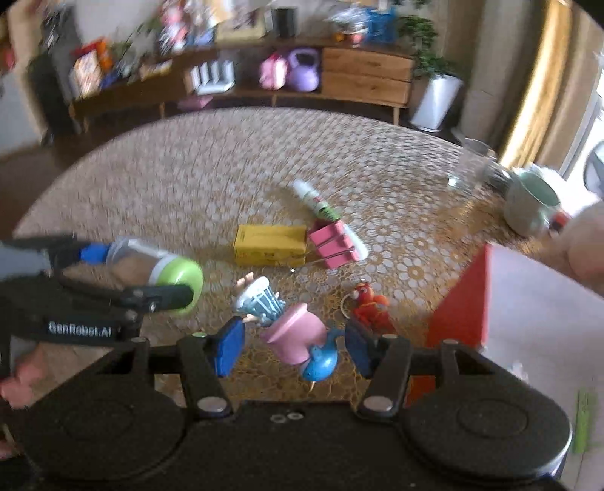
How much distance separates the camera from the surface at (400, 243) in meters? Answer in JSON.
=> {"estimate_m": 0.315}
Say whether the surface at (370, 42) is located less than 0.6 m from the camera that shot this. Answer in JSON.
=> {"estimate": false}
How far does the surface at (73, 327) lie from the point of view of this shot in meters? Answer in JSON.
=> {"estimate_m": 0.100}
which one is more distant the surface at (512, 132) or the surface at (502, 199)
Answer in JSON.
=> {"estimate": "surface at (512, 132)"}
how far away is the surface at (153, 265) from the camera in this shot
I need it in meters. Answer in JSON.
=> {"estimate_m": 0.192}
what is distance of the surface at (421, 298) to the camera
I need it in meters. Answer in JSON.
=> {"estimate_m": 0.270}
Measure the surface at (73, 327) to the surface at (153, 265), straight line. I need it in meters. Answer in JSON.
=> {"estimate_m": 0.095}
